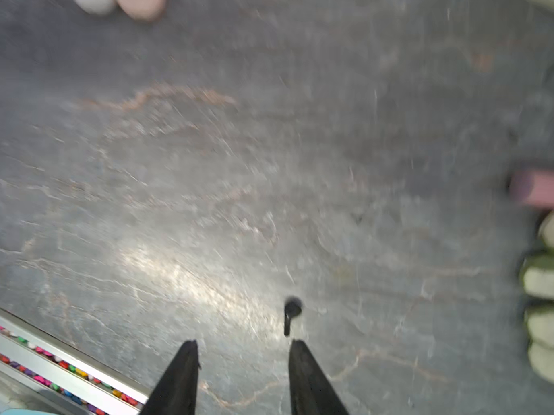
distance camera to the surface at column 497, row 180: 26.3 centimeters
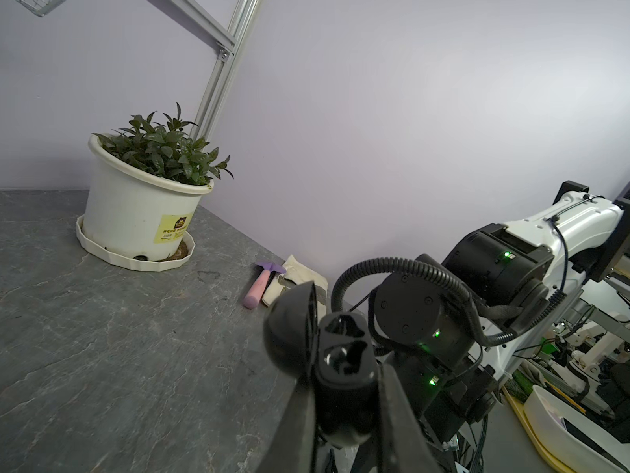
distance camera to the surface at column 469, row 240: 23.3 centimeters
